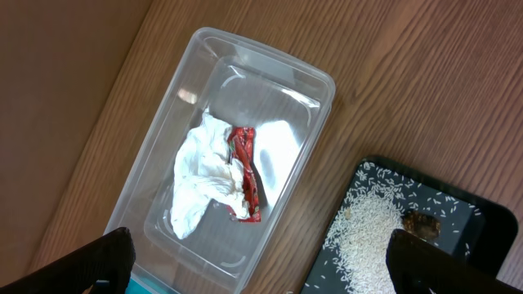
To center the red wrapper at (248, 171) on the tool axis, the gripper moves 0.7 inches to the left and 4.6 inches down.
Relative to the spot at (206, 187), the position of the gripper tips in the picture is lower.
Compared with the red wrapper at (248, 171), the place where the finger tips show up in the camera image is lower.
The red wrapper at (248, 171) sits 11.0 inches from the gripper's fingertips.
